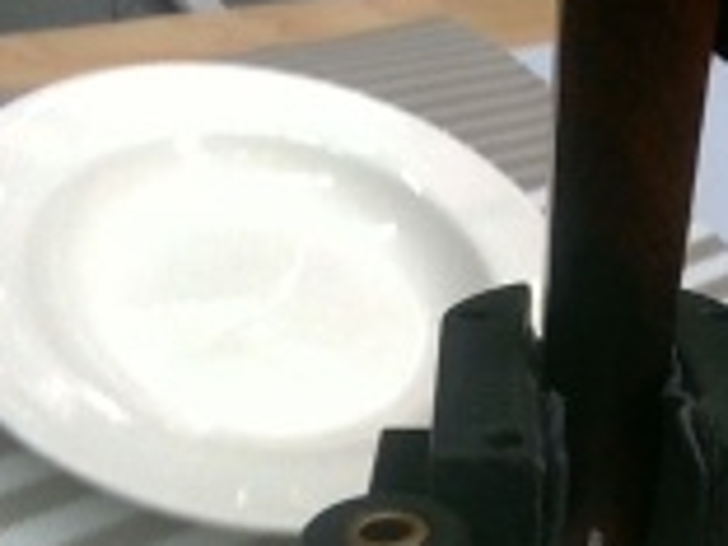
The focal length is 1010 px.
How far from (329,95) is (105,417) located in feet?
0.589

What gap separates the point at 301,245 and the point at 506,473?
12.24 inches

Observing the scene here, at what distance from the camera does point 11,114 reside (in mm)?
356

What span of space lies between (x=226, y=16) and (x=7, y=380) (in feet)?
1.040

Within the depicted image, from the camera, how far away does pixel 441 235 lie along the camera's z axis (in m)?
0.384

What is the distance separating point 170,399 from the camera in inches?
12.38

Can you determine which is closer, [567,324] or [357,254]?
[567,324]

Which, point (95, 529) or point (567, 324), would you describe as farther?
point (95, 529)

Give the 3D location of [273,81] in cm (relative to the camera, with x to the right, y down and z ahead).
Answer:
(-3.4, -7.4, 40.9)

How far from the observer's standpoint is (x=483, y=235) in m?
0.379

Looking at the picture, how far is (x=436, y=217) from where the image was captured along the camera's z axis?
38.8 centimetres

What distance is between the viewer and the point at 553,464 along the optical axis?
81mm

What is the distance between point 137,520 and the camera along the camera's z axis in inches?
11.44

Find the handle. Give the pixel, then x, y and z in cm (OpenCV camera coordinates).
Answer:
[637,133], at (2.1, -1.1, 7.5)

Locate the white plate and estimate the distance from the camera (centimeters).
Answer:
(203,282), 35.8 centimeters

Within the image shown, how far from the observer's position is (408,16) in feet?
1.930

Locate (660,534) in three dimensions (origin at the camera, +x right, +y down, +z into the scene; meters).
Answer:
(0.026, 0.023, 0.084)

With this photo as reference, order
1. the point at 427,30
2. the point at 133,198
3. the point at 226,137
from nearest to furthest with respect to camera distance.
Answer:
1. the point at 133,198
2. the point at 226,137
3. the point at 427,30
